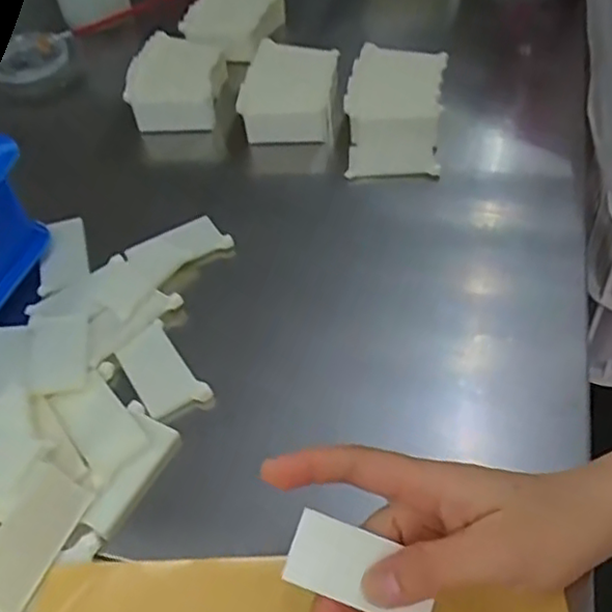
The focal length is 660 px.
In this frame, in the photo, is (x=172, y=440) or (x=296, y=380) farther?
(x=296, y=380)

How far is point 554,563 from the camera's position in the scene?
28.2cm

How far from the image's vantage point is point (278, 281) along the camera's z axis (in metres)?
1.565

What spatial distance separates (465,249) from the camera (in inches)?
58.77

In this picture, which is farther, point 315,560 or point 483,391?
point 483,391

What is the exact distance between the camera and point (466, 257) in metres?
1.510

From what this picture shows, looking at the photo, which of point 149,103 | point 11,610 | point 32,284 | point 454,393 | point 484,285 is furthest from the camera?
point 454,393

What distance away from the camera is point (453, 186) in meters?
1.363

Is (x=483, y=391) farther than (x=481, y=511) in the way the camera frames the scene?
Yes

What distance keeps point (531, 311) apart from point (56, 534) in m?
1.413

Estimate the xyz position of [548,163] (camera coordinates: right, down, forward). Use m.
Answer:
(0.456, -0.268, 1.244)

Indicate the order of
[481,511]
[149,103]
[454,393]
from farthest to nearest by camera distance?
[454,393] > [149,103] > [481,511]

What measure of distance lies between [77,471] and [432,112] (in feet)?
1.255

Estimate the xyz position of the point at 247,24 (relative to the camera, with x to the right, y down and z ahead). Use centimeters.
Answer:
(-6.0, -28.8, 68.3)

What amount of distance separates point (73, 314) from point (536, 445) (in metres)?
1.540

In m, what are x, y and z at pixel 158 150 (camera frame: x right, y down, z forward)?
(-0.143, -0.150, 0.645)

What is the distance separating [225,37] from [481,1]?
0.334m

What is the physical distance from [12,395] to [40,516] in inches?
3.28

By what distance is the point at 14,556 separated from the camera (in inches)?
13.64

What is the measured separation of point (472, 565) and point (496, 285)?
1358 mm

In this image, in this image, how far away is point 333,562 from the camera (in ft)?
0.957

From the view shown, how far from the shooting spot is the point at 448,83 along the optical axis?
0.895m

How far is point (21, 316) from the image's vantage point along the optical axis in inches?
18.81
